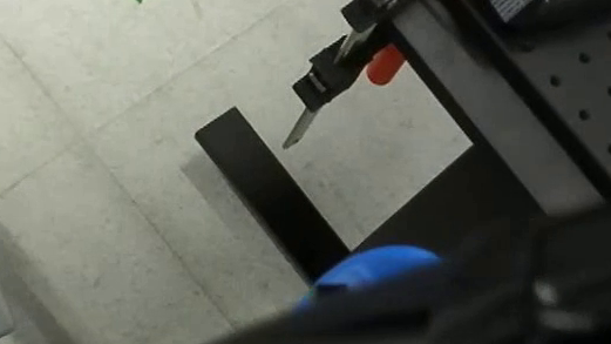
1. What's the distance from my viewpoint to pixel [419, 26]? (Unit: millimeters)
511 millimeters
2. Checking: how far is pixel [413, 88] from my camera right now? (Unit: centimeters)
130.9 centimeters
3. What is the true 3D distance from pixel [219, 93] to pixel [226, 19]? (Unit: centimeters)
11.8 centimeters
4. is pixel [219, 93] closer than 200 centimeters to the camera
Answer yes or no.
Yes
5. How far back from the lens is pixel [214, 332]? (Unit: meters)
1.177 meters
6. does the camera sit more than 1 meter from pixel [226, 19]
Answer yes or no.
Yes
